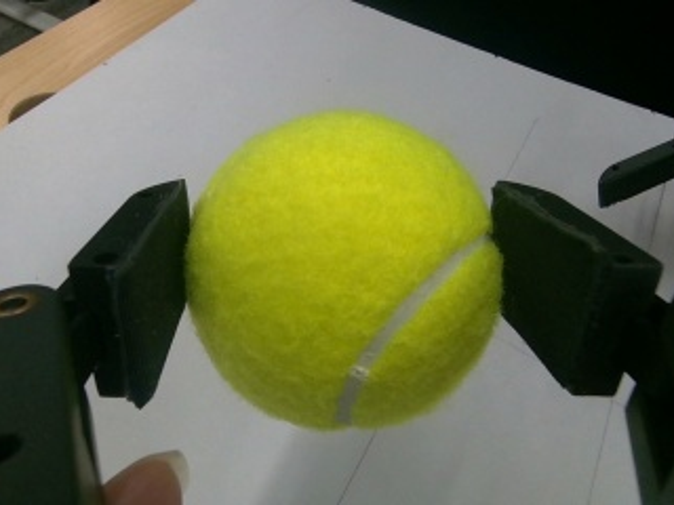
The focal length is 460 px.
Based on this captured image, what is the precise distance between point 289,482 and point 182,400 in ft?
0.199

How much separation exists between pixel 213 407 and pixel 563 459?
0.529ft

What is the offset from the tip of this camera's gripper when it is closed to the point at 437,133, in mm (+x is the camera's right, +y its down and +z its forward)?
(73, -80, 223)

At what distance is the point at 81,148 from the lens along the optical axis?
0.946 feet

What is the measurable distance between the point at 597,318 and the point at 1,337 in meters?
0.093

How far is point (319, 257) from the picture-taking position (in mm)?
65

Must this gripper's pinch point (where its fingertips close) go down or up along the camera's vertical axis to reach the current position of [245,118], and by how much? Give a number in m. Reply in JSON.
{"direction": "up", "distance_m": 0.090}

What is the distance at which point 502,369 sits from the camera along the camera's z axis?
0.771ft

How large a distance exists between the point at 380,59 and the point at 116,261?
0.350 metres

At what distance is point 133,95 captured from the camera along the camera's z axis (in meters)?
0.322

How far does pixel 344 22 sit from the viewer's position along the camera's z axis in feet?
1.325

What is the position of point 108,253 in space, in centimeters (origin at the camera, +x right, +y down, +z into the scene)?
(-3.8, 0.0, 7.4)

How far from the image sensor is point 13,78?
1.162 feet

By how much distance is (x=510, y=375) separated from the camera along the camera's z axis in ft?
0.766

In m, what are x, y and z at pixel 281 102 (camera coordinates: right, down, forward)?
(-0.041, -0.111, 0.334)

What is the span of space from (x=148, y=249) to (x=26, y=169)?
25.8cm

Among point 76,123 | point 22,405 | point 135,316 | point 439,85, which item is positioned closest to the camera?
point 22,405

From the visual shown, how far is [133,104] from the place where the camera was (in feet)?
1.041

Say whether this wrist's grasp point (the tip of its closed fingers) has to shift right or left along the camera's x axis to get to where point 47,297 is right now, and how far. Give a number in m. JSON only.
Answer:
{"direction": "left", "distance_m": 0.045}

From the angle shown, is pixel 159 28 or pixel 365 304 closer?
pixel 365 304

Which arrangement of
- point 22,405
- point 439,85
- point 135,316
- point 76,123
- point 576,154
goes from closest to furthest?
1. point 22,405
2. point 135,316
3. point 76,123
4. point 576,154
5. point 439,85

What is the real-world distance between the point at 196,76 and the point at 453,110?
0.643 feet

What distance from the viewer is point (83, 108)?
31.0 centimetres

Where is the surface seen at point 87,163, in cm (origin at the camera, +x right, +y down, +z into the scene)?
(-15.9, -5.7, 28.2)

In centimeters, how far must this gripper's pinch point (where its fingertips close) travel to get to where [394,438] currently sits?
13.8

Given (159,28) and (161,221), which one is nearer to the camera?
(161,221)

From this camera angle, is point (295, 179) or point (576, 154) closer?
point (295, 179)
